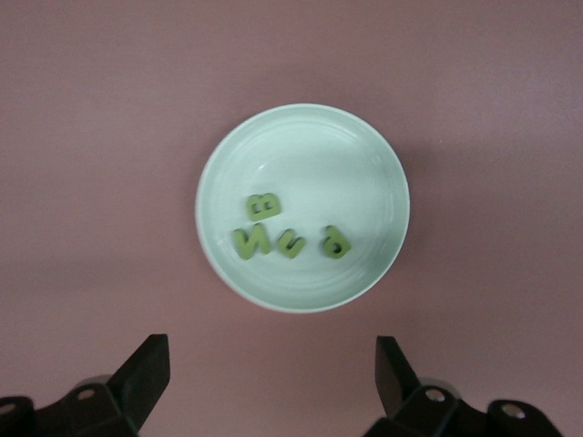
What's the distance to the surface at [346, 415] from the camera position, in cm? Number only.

41.9

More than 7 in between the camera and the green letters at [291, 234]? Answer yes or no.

Yes

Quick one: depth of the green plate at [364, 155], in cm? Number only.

34.2

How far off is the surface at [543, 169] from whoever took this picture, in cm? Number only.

36.1

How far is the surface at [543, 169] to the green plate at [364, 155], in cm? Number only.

19.0

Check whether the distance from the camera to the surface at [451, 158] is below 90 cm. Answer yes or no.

Yes

